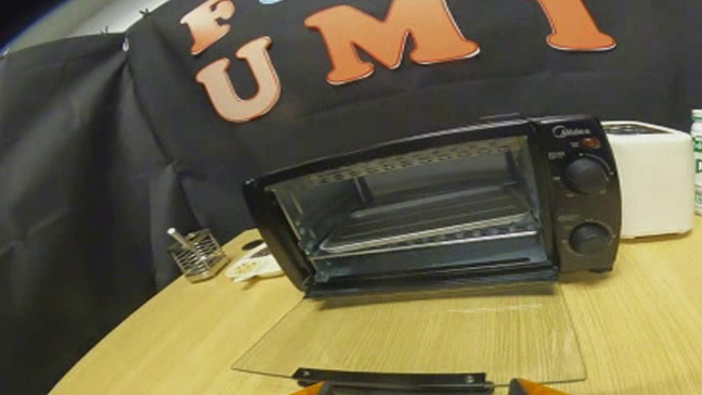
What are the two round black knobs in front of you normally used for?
They are normally turned to adjust the appliance's settings, such as heat and cooking time.
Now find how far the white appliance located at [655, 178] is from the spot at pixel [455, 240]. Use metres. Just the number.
0.251
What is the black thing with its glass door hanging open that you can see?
A toaster oven.
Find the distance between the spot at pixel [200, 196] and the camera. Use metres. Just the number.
1.210
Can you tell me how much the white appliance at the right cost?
I can't tell what it cost just from what I see.
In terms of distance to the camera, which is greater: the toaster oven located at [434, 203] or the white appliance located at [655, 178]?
toaster oven
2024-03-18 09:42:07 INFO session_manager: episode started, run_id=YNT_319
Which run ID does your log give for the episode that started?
The log gives the run ID as YNT_319.
